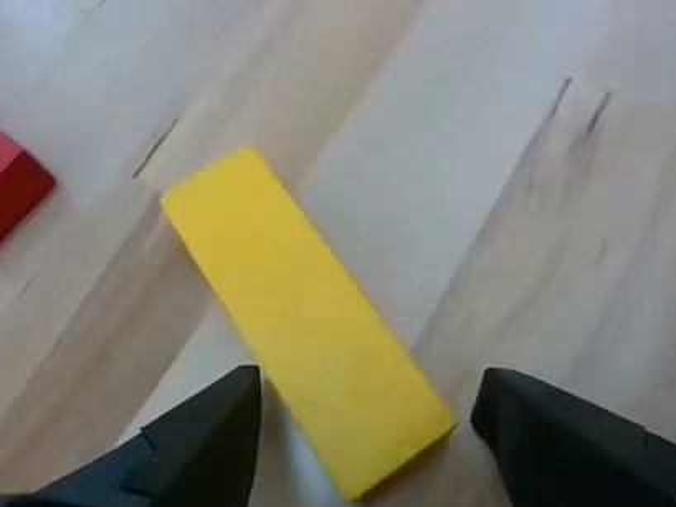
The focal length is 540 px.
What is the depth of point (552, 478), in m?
0.071
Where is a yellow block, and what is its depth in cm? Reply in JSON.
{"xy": [371, 413], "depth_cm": 9.0}
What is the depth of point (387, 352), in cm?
9.3
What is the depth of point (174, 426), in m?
0.073
